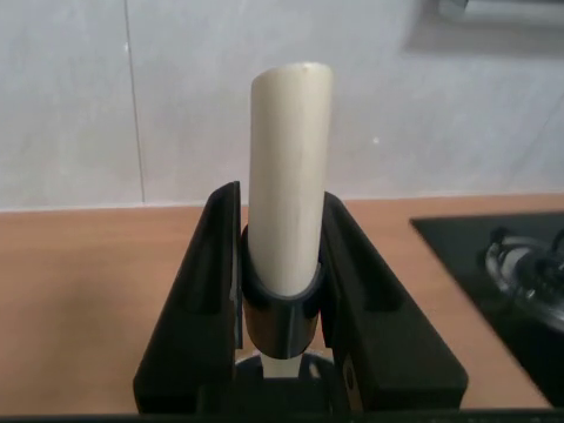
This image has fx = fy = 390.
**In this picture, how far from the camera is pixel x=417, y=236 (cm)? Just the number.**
71

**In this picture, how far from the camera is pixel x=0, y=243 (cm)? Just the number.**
54

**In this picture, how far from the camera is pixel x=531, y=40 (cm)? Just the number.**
65

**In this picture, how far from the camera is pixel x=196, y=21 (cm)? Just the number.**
53

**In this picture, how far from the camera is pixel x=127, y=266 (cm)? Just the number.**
56

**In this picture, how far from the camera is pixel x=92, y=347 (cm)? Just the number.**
45

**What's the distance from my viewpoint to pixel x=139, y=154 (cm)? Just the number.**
65

